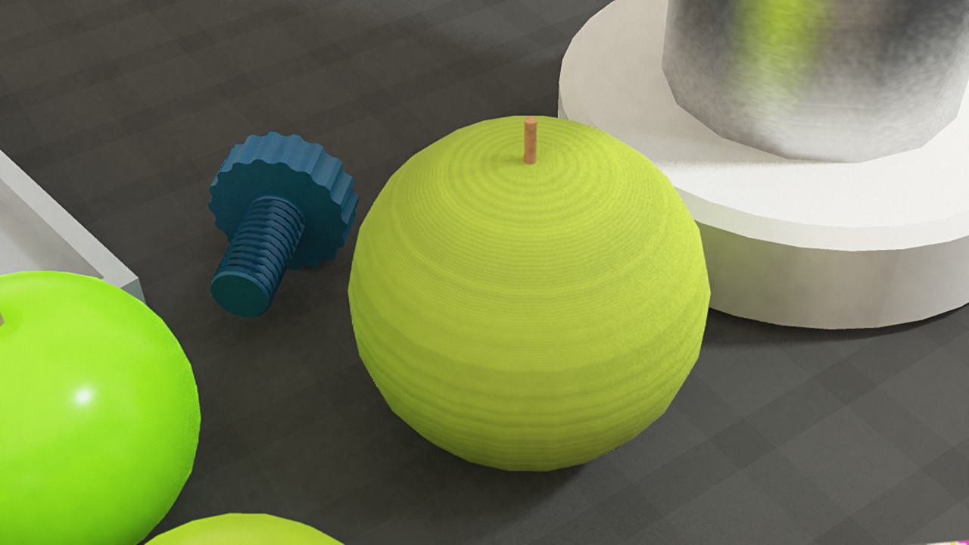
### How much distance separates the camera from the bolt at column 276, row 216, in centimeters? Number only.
30.1

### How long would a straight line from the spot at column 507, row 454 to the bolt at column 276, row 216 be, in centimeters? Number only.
9.8

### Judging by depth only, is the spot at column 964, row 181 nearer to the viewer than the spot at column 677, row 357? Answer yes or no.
no

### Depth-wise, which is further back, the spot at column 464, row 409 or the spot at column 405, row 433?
spot at column 405, row 433

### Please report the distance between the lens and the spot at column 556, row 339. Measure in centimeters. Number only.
22.4

